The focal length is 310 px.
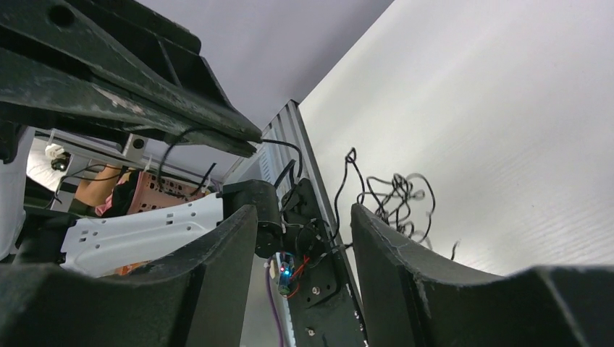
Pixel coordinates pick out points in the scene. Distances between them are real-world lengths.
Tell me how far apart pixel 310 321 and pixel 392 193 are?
205mm

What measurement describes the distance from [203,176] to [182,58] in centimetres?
63.7

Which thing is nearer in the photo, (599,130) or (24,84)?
(24,84)

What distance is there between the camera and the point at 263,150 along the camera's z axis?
684 mm

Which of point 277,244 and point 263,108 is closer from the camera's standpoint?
point 277,244

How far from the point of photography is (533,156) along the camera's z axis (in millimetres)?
291

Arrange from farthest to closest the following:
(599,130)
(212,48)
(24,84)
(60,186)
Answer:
(60,186) > (212,48) > (599,130) > (24,84)

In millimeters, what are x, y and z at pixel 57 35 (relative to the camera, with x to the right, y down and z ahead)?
(-89, -50, 111)

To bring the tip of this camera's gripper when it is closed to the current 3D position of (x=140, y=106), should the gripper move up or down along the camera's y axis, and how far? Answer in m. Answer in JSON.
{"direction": "up", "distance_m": 0.042}

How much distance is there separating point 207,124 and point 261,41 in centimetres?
50.0

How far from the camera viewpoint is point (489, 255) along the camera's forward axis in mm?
293

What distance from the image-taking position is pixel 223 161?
2.480ft

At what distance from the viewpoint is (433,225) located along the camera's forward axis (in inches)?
13.52

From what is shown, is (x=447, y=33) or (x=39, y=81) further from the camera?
(x=447, y=33)

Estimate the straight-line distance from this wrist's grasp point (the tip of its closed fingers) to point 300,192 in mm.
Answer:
373

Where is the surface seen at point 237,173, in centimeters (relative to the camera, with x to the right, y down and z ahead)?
(-16.2, -0.4, 74.2)

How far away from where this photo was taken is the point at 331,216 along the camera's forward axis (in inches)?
18.32

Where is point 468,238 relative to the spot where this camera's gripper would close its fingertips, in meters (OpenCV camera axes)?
(0.164, 0.048, 0.162)

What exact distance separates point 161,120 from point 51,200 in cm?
68.9

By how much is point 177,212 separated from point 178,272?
0.345 metres

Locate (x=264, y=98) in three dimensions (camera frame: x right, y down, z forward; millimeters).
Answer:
(-85, -159, 655)

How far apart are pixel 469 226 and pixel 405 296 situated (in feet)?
0.938

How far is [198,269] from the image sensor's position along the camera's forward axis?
0.074 metres

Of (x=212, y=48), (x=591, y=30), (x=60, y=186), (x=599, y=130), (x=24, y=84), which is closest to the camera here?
(x=24, y=84)

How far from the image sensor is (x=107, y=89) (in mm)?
116

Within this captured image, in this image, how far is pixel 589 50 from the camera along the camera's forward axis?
28.5 cm

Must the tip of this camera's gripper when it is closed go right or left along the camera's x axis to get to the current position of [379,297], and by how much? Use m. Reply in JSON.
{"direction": "right", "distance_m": 0.023}
